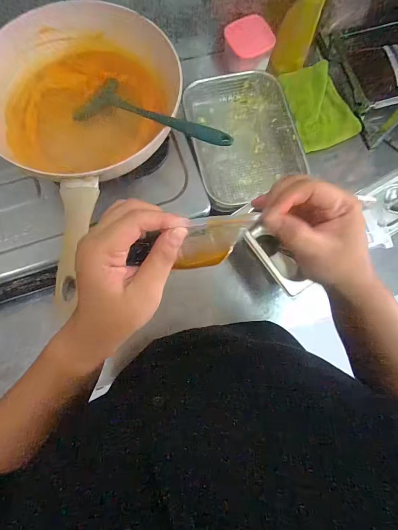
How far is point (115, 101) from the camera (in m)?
0.417
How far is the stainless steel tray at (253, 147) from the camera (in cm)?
63.1
